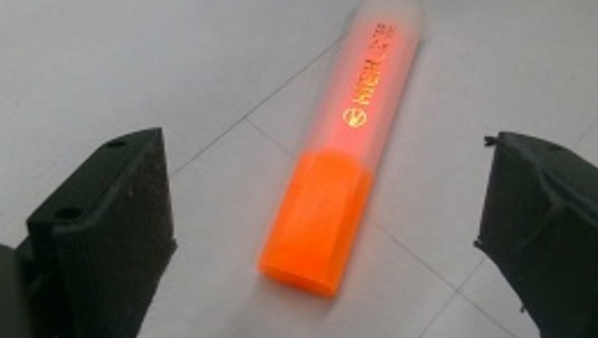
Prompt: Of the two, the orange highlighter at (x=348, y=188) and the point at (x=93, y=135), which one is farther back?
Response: the point at (x=93, y=135)

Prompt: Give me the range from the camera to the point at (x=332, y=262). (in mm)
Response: approximately 142 mm

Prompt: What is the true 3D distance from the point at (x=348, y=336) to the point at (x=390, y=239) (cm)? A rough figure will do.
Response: approximately 3 cm

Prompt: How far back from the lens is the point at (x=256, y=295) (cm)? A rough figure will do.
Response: approximately 15 cm

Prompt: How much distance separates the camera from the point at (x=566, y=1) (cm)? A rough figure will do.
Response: approximately 21 cm

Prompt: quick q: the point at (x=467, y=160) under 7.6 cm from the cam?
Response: no

